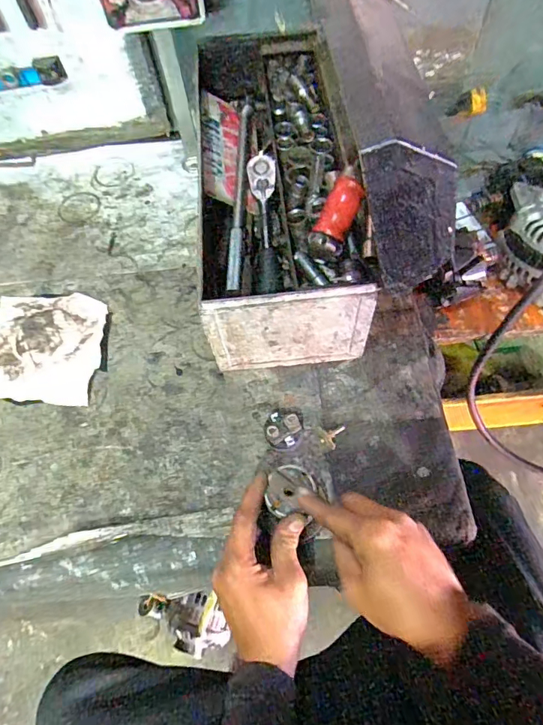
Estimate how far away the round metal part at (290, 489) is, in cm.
43.1
